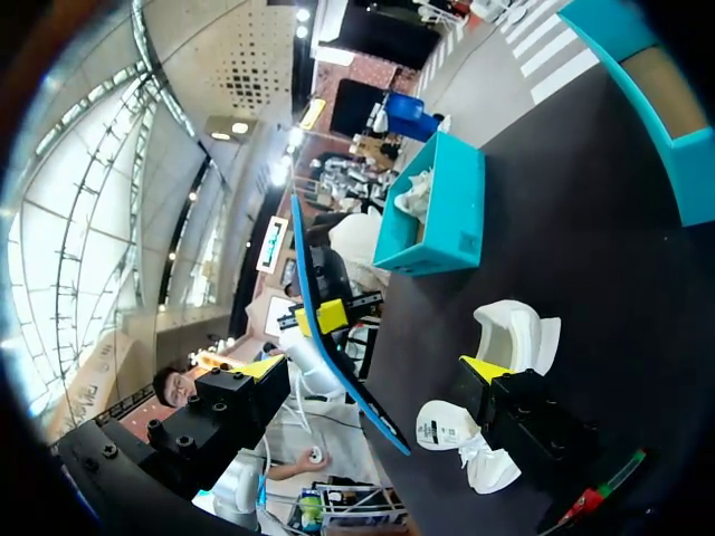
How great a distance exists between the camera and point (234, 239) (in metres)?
6.390

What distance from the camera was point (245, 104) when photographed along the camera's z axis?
4.675 metres

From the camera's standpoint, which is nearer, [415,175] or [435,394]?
[435,394]

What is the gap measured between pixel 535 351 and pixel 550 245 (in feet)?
0.553

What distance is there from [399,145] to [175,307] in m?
6.976

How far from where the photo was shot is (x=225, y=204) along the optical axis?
583.3 centimetres

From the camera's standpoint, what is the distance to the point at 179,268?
466.1 cm

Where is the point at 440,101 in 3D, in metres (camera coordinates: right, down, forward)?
(1.092, -2.816, 2.937)

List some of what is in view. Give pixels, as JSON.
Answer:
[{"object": "shoe", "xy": [508, 336]}, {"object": "insole", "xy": [325, 341]}]

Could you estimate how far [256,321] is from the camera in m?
6.762

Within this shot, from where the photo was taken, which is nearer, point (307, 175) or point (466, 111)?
point (466, 111)

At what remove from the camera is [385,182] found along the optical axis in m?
4.300

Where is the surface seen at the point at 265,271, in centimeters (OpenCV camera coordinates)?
(-337.6, -9.0, 683.3)

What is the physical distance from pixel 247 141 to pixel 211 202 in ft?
6.787

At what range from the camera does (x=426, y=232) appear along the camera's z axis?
1.392ft

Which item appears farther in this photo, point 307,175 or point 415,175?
point 307,175

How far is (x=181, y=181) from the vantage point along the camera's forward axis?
4103mm

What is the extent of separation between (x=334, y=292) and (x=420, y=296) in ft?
1.452
